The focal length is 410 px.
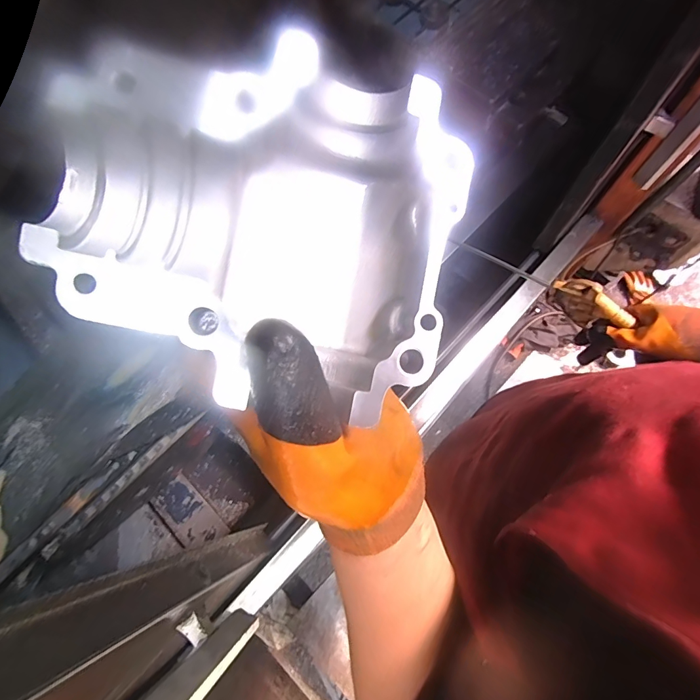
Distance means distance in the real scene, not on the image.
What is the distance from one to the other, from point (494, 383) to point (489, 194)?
30.95 inches

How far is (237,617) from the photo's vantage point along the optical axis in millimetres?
484

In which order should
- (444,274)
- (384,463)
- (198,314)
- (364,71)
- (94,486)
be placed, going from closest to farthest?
(198,314), (384,463), (364,71), (94,486), (444,274)

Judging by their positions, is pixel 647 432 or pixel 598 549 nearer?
pixel 598 549

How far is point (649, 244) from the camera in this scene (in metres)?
1.000

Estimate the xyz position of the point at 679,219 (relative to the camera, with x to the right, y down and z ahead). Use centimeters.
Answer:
(73.2, -28.9, 91.0)

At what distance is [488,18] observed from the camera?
86.6cm

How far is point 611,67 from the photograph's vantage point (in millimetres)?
1470

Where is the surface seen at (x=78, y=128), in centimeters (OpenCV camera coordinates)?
(-9.3, -7.6, 14.0)

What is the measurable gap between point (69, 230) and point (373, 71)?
872 mm

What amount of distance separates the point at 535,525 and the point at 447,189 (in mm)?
218

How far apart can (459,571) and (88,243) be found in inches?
14.70

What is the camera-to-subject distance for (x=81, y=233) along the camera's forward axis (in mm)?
151

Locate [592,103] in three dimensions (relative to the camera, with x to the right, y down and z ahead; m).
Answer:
(0.910, -0.927, 1.538)

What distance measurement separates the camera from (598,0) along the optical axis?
52.20 inches

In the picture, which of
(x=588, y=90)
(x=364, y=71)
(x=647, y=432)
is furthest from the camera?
(x=588, y=90)

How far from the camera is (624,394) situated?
0.341 meters

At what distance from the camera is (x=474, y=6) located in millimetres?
876

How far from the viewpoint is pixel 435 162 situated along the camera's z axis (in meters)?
0.161

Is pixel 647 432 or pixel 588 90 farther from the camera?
pixel 588 90

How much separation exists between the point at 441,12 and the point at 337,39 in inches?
10.19

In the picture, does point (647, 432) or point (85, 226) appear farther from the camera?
point (647, 432)

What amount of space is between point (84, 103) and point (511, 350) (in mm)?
1558
